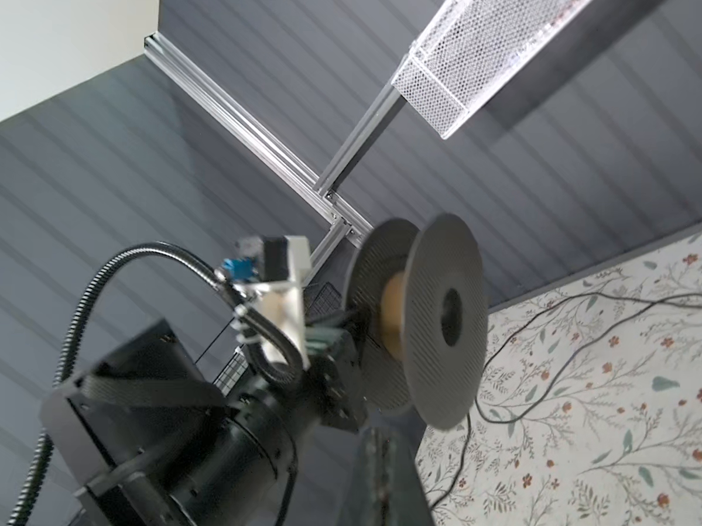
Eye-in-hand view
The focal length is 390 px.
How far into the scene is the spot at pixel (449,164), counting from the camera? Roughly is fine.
Roughly 0.70 meters.
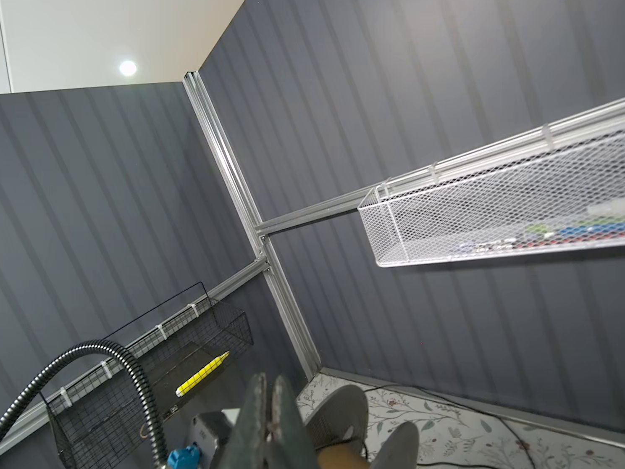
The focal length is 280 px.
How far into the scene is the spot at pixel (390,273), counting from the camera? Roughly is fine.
Roughly 0.67 meters.
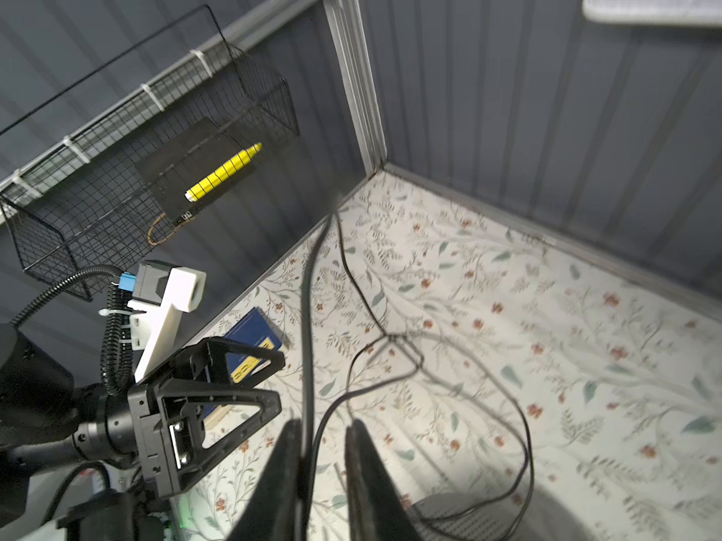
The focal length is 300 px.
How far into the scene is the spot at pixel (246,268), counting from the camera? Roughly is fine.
Roughly 0.68 meters.
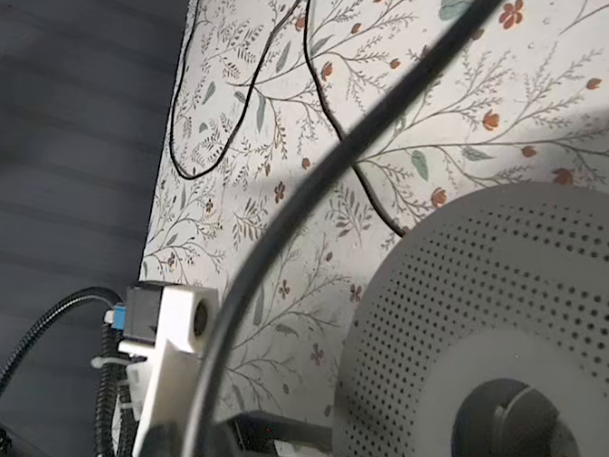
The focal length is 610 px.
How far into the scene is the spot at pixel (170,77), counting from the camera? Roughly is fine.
Roughly 0.83 meters.
